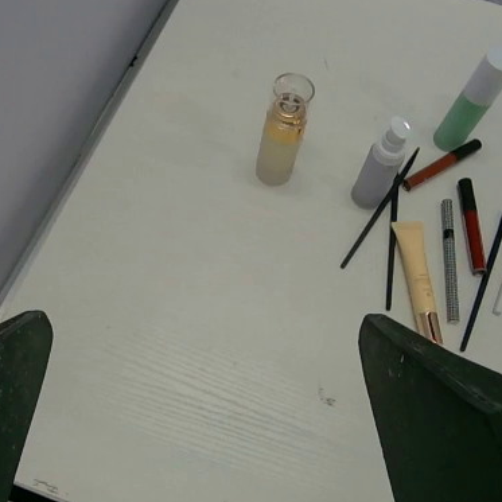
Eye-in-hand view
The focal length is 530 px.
1. Which of the amber bottle located at [281, 132] or the tan tube located at [416, 280] does not have the other one to its left, from the camera's view?
A: the amber bottle
B: the tan tube
A
2. If a horizontal line swept up the image from its bottom edge, which would it touch first, the grey spray bottle located at [380, 166] or the tan tube located at [416, 280]?
A: the grey spray bottle
B: the tan tube
B
3. If we keep only the pixel columns to the right of the grey spray bottle located at [380, 166]'s center, is the green bottle located at [473, 101]'s center kept?
A: no
B: yes
B
4. Suppose a light puff of air blows the amber bottle located at [281, 132] slightly toward the camera's left. Do the amber bottle located at [281, 132] and the grey spray bottle located at [380, 166] end up closer together or further apart?
A: closer together
B: further apart
B
